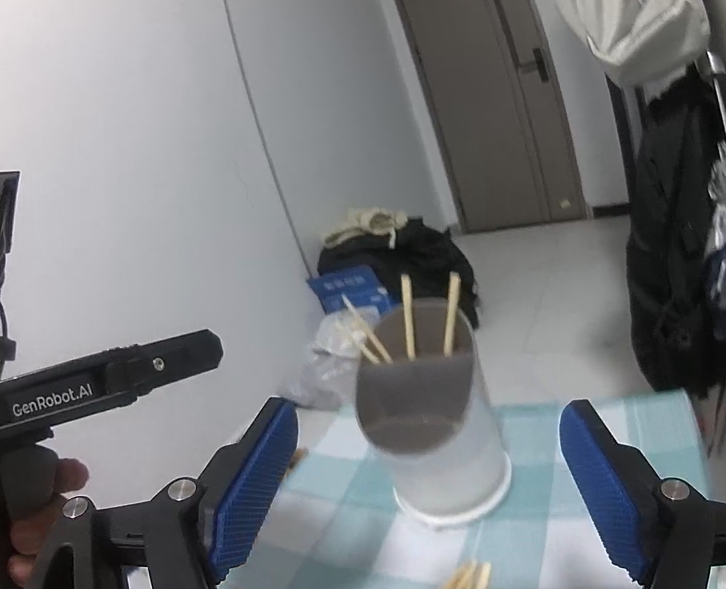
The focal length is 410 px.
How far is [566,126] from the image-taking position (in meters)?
2.077

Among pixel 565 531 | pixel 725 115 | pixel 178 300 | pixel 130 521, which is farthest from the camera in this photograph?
pixel 178 300

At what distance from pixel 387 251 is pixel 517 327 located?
54.5cm

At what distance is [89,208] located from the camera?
2.918ft

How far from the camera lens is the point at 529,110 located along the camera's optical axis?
215.5 cm

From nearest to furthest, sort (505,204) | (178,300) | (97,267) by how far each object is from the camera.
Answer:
(97,267) → (178,300) → (505,204)

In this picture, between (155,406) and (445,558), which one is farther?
(155,406)

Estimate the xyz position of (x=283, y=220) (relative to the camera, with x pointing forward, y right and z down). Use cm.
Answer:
(149.5, -29.7, -27.0)

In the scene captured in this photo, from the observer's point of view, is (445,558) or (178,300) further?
(178,300)

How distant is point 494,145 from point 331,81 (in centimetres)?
114.6

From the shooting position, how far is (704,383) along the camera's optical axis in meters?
0.422

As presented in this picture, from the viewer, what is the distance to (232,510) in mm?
80

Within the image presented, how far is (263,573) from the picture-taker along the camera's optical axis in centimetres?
33.0

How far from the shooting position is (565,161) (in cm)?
218.2

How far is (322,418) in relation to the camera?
1.301 metres

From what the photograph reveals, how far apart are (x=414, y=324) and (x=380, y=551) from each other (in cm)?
21.5

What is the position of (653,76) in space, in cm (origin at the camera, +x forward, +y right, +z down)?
(33.9, 32.4, -25.8)

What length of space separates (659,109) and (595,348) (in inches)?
36.12

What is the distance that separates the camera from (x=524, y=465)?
0.358 metres

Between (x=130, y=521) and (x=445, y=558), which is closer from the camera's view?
(x=130, y=521)

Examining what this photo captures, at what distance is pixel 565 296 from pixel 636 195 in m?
1.174

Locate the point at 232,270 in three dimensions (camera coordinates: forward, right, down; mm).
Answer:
(1289, -423, -77)

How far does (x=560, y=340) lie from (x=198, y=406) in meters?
1.154
